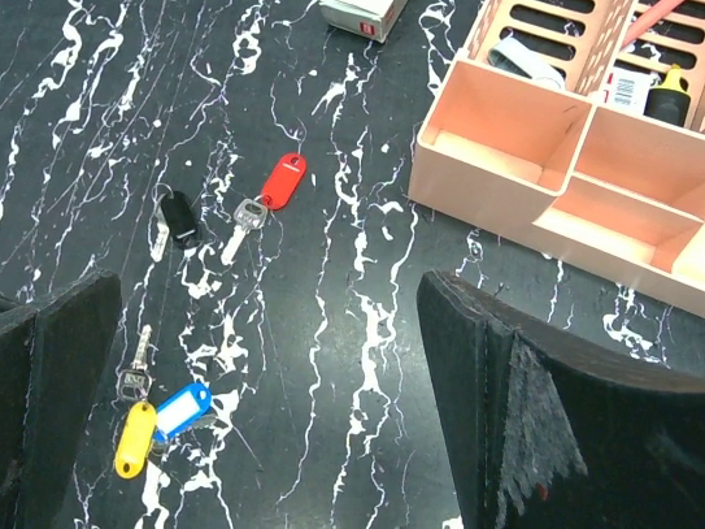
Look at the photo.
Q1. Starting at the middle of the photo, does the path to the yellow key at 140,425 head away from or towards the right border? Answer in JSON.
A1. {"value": "away from"}

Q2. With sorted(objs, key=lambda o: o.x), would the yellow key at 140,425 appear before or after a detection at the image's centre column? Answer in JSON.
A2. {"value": "before"}

